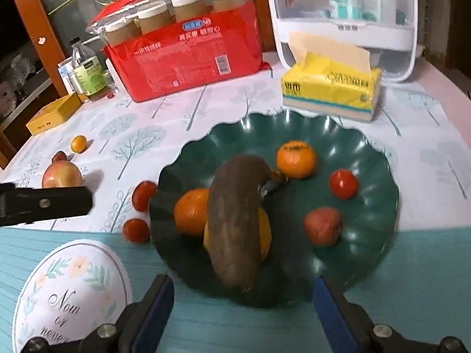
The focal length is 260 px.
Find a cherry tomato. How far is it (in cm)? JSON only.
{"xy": [343, 183], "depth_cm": 22.9}
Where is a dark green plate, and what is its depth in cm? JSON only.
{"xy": [293, 263], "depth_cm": 21.0}
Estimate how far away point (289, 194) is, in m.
0.257
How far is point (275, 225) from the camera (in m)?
0.237
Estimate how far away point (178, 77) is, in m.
0.453
